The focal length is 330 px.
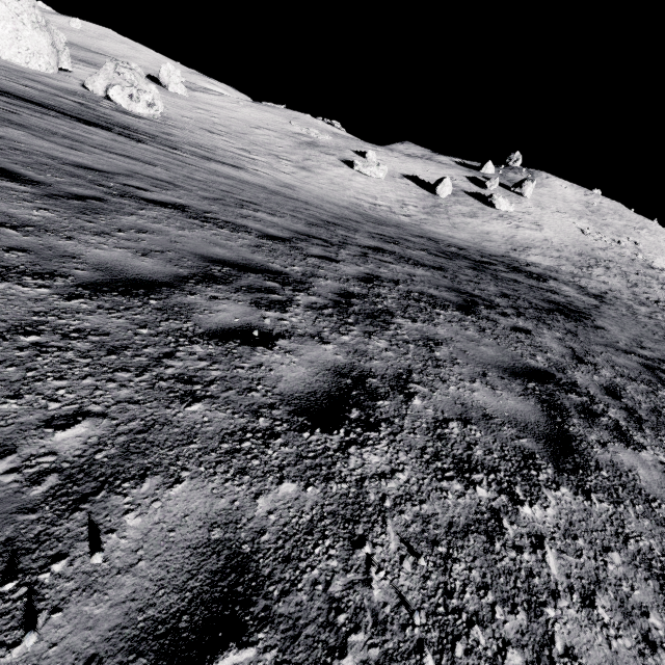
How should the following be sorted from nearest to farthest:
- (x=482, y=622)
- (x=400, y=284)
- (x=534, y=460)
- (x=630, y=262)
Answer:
(x=482, y=622)
(x=534, y=460)
(x=400, y=284)
(x=630, y=262)

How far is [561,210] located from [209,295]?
6027 centimetres

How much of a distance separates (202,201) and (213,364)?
668 centimetres

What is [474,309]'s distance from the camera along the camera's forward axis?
273 inches

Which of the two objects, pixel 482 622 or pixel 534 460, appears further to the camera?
pixel 534 460

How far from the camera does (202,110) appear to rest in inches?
1330

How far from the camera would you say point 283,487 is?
167cm

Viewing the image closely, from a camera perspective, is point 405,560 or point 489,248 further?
point 489,248

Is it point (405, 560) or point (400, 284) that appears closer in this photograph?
point (405, 560)

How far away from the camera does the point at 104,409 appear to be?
1.73m

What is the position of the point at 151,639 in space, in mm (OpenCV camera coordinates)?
(-564, 956, 1035)

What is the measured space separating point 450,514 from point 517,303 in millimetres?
8948

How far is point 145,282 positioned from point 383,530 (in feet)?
9.58

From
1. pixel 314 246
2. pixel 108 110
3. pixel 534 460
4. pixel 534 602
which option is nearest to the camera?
pixel 534 602

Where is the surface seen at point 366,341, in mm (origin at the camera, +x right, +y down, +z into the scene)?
(370, 97, 3639)

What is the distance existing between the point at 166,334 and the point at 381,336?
91.1 inches

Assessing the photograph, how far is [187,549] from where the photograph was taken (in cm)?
129

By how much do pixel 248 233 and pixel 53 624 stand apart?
20.2 feet

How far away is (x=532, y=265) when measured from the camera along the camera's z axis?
25.0 m

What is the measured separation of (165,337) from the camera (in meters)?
2.48

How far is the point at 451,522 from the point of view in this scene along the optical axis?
5.99 ft

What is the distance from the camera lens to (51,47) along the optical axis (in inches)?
967

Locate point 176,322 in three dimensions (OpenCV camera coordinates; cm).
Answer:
(-127, -8, 271)
